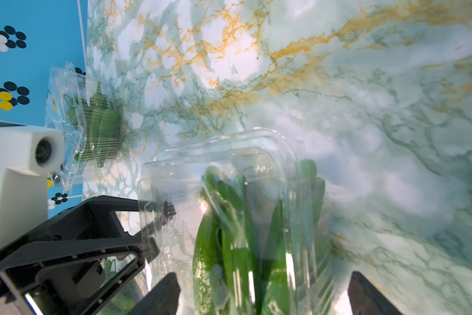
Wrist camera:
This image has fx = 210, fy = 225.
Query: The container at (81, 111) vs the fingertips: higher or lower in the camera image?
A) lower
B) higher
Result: B) higher
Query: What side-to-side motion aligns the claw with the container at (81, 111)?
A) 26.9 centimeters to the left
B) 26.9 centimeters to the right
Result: A) 26.9 centimeters to the left
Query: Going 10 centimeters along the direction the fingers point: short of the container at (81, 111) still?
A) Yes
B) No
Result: A) Yes
